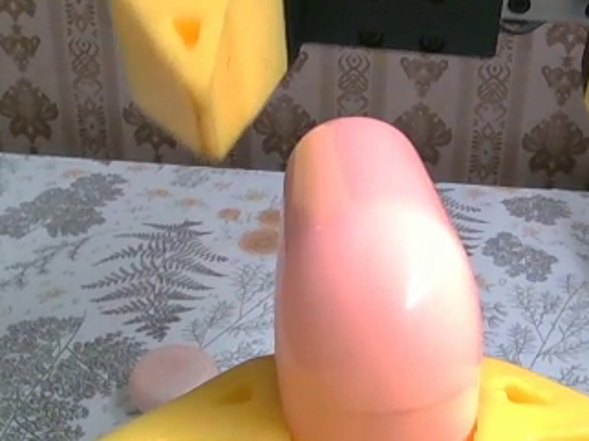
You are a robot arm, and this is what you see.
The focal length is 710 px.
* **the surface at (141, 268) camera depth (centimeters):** 55.5
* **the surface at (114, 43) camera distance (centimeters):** 74.2
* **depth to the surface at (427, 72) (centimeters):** 69.7
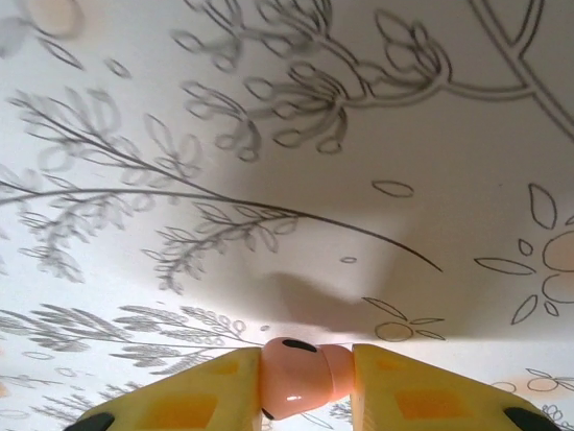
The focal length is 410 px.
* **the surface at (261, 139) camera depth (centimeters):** 6.7
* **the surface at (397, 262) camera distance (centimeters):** 7.9
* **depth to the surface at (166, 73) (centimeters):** 6.2
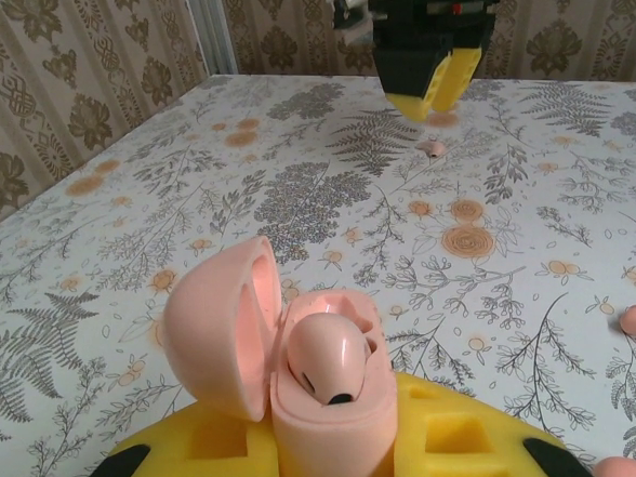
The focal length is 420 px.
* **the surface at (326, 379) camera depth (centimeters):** 6.2
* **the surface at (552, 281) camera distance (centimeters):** 28.5
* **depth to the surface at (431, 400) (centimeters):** 7.4
